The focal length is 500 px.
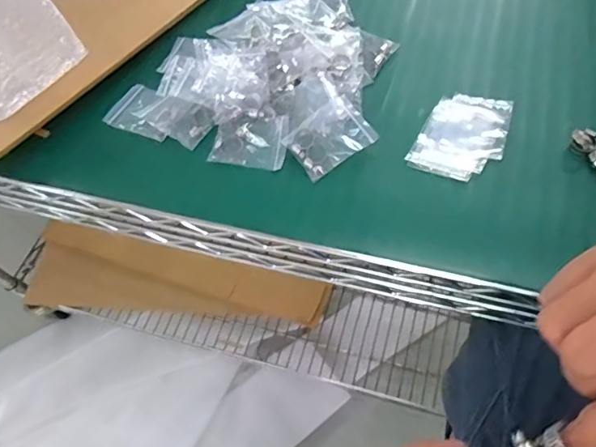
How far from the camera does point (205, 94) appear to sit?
1.721ft

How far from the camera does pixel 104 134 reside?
535 mm

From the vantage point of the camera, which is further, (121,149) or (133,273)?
(133,273)

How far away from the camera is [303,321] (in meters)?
0.927

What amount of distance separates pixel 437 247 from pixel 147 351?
71.6 centimetres

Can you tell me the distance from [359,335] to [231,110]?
0.531 metres

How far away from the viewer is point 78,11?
0.582 meters

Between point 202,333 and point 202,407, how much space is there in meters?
0.163

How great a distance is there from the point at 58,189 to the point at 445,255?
0.380 metres

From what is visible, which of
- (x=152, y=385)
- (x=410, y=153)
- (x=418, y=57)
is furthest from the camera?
(x=152, y=385)

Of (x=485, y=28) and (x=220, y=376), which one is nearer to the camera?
(x=485, y=28)

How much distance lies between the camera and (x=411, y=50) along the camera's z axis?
544 millimetres

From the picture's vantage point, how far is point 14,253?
3.412 feet

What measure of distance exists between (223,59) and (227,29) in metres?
0.046

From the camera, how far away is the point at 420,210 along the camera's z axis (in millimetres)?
467

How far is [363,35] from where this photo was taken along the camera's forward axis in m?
0.551

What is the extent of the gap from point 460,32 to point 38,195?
0.488 m

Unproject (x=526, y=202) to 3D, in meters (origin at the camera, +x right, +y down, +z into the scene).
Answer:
(0.206, -0.019, 0.440)

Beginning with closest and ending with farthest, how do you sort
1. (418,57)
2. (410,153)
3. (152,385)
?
1. (410,153)
2. (418,57)
3. (152,385)

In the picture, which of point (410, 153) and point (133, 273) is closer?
point (410, 153)

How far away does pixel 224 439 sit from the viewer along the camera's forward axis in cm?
97.5

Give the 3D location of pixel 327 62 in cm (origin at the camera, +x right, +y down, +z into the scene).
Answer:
(3.1, -16.8, 52.2)

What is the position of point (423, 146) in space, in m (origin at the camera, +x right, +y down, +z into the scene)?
(0.121, -0.075, 0.476)
